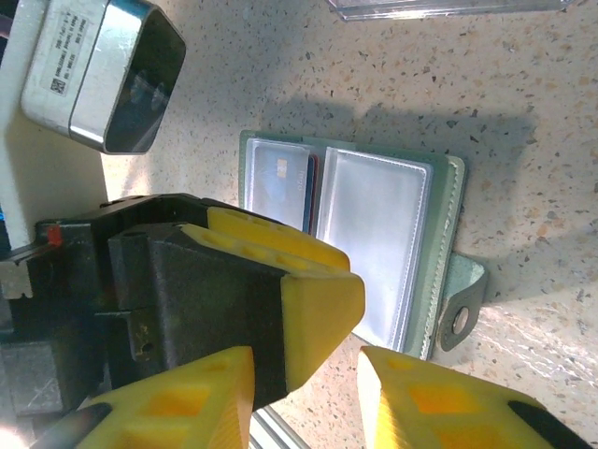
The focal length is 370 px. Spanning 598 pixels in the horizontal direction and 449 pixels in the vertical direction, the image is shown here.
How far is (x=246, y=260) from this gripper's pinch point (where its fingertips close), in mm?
31

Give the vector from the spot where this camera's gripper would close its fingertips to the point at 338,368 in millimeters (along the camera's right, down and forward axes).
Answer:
(22, 51, 131)

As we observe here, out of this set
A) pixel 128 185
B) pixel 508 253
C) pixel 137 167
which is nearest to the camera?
pixel 508 253

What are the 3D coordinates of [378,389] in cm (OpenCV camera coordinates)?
(1.5, 3.1, 7.1)

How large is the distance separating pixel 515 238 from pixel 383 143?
0.240 ft

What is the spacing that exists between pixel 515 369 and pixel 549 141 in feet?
0.294

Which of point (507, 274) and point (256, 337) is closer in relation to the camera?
point (256, 337)

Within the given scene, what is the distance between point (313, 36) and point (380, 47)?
0.157 ft

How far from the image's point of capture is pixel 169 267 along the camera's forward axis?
94 millimetres

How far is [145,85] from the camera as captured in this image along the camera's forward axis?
0.113 m

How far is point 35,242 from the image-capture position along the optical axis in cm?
10.1

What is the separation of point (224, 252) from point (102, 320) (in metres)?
0.038

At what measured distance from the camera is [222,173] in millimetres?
294

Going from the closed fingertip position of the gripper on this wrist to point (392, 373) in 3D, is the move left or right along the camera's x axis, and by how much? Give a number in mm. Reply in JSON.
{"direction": "right", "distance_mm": 17}

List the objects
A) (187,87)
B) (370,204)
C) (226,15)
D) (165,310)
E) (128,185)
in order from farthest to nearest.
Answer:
1. (128,185)
2. (187,87)
3. (226,15)
4. (370,204)
5. (165,310)

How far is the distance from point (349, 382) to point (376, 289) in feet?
0.232

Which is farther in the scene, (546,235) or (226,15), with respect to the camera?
(226,15)

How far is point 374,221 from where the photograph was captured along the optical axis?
0.590 ft

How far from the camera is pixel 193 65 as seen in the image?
305 mm

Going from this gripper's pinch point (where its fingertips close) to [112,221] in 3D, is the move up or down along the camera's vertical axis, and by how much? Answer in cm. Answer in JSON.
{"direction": "up", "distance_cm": 3.7}

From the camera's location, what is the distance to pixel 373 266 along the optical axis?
184 mm

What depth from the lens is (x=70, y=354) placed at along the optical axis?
0.090 meters

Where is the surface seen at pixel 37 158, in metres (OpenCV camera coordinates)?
(-0.075, -0.020, 0.104)

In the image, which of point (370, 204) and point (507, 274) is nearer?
point (507, 274)

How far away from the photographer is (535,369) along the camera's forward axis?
0.141 metres

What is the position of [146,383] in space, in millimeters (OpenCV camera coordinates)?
(-30, 30, 71)

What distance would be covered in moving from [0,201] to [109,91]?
4.2cm
